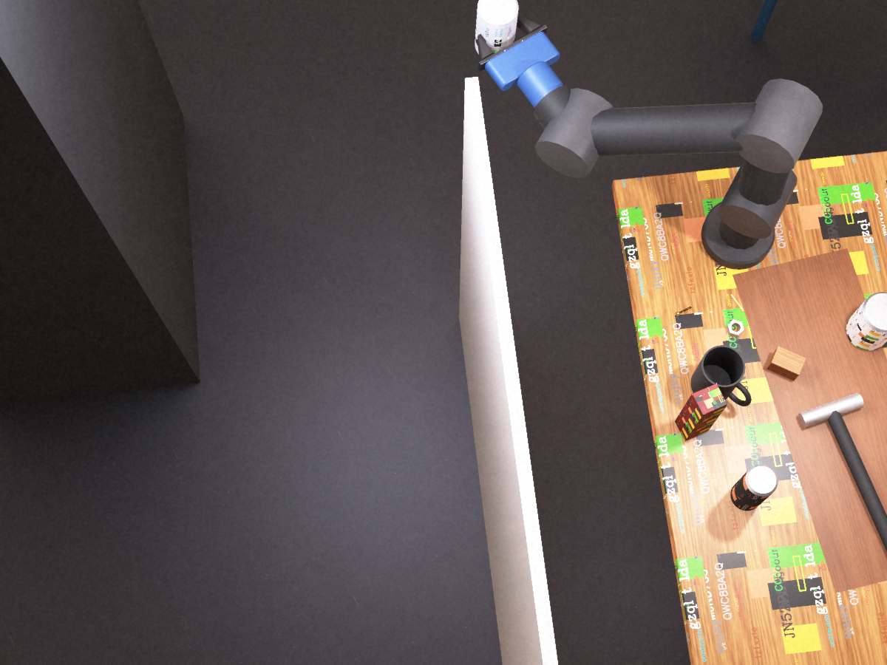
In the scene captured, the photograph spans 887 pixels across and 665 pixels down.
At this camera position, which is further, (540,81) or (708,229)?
(708,229)

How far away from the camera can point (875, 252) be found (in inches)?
99.22

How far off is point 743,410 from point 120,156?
119.9 cm

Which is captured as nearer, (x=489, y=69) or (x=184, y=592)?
(x=489, y=69)

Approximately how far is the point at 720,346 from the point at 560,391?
34.31 inches

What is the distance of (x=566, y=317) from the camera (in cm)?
324.7

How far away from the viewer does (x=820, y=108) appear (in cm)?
211.0

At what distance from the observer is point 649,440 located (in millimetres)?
3155

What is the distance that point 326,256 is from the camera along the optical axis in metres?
3.295

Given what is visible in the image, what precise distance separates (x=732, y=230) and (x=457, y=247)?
0.990 metres

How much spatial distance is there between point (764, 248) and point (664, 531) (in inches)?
33.49

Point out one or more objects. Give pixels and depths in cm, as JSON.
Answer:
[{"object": "block", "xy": [786, 363], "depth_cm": 241.5}, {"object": "mug", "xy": [721, 372], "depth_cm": 244.7}]

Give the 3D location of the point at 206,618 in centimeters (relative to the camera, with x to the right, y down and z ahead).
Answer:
(-51.6, 62.4, 303.5)

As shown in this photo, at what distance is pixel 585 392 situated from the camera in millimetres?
3190

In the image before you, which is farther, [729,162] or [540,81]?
[729,162]

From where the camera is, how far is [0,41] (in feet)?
5.823

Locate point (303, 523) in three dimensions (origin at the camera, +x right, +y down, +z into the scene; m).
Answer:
(-0.311, 0.425, 3.099)

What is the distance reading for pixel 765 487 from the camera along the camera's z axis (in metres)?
2.251
